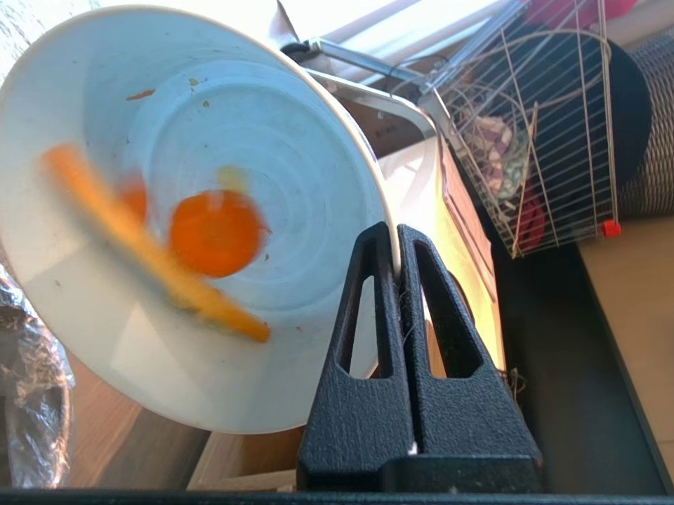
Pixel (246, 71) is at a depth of 147mm.
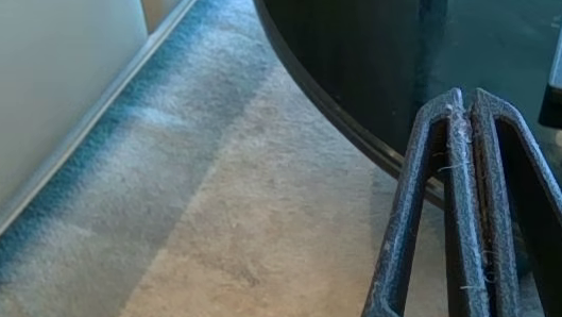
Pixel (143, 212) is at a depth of 1056mm.
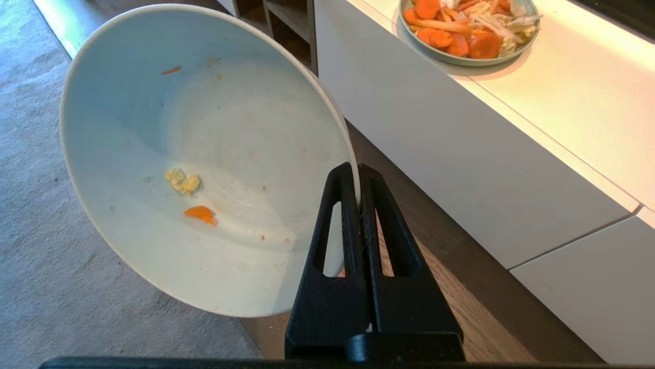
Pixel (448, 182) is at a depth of 619mm.
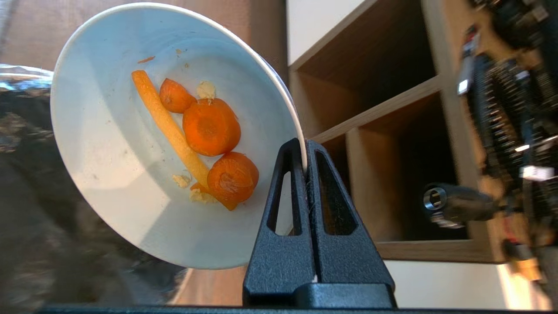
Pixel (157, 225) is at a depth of 165mm.
